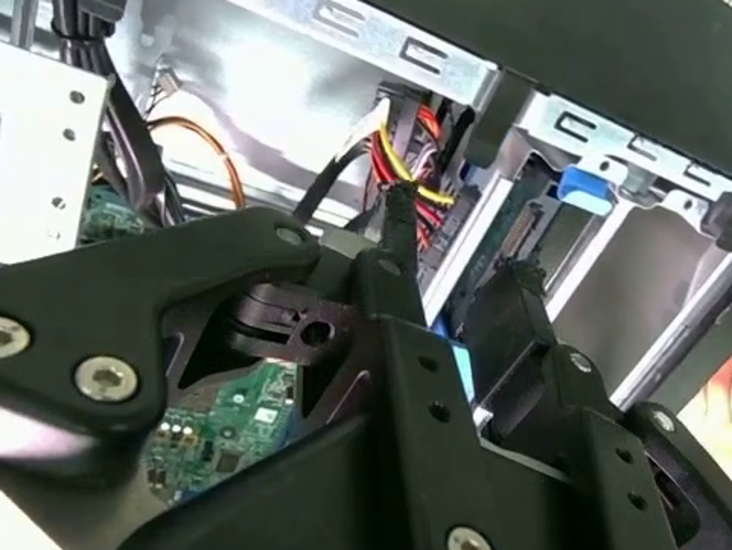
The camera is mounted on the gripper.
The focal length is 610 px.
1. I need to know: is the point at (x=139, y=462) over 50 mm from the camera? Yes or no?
yes
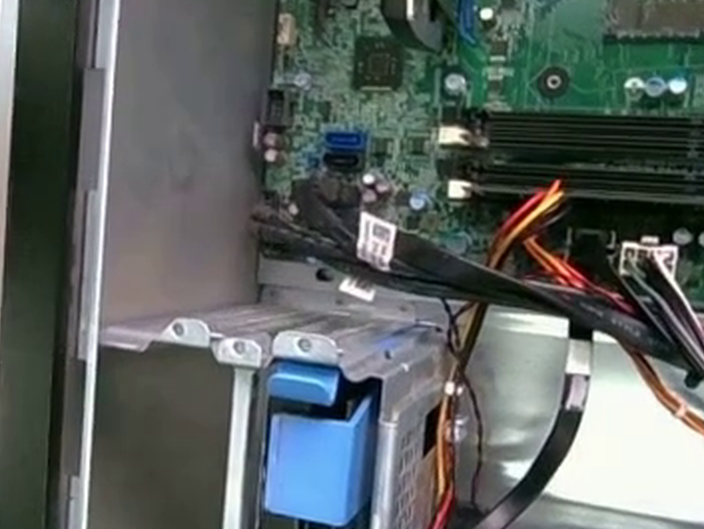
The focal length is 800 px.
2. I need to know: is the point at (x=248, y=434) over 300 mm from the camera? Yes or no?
no
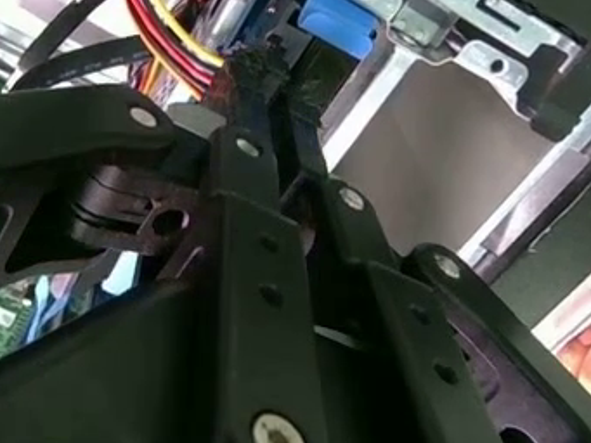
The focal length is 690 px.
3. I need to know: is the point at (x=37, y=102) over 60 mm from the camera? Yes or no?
yes
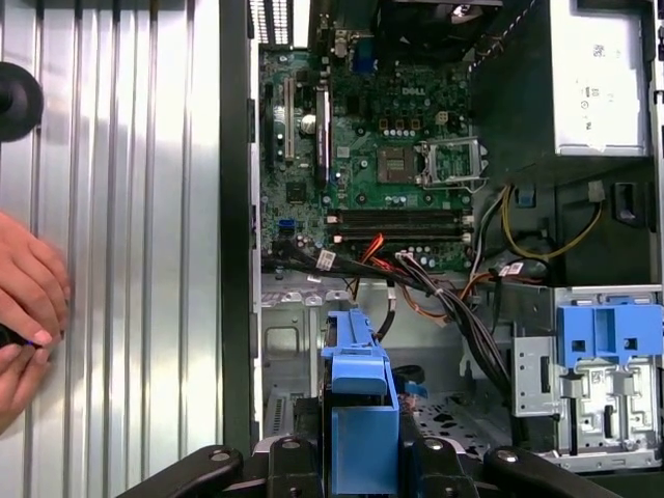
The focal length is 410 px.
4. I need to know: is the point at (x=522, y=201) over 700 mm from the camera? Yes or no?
no
